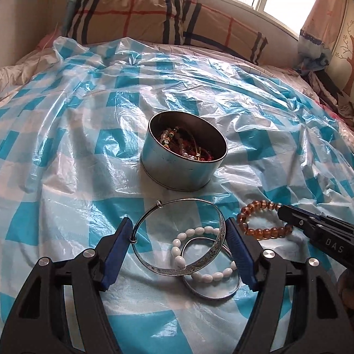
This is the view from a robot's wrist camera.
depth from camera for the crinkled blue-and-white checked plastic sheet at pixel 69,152 0.175 metres.
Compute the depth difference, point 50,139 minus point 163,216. 0.027 metres.
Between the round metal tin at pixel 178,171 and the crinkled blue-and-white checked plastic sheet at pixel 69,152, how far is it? 0.137 metres.
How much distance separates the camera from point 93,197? 0.156 metres.
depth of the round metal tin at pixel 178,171 0.173 metres.
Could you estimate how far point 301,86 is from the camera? 0.748 metres.
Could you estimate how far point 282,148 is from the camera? 0.251 metres.
